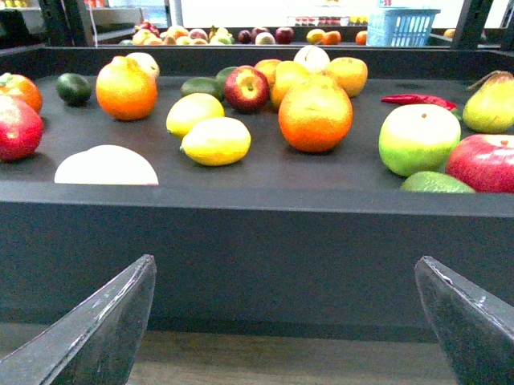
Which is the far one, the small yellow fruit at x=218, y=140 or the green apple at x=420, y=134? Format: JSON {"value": "small yellow fruit"}
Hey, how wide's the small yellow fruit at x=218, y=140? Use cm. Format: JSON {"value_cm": 5.7}
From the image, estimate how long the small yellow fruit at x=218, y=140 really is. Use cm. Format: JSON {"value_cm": 8.1}
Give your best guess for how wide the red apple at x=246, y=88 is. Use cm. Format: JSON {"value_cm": 7.6}
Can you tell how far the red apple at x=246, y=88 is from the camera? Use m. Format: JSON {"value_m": 0.537}
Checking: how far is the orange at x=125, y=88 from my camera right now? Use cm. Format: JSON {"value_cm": 50.5}
